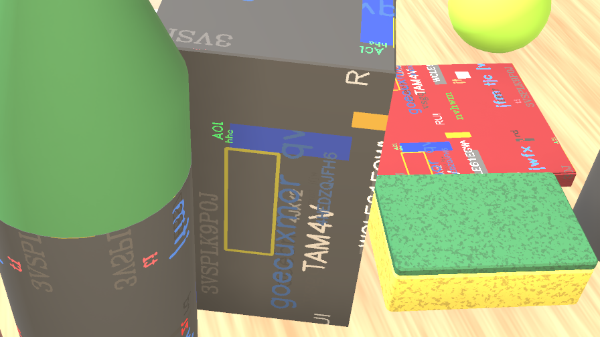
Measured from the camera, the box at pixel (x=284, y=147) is 32.7cm away.
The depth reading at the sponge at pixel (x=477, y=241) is 41.1cm.
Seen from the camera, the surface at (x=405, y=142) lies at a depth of 50.9cm.
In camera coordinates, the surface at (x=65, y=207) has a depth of 23.7cm.
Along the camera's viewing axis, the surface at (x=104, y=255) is 25.5cm out.
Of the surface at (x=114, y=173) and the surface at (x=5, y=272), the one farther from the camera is the surface at (x=5, y=272).
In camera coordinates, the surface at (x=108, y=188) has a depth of 23.6cm.
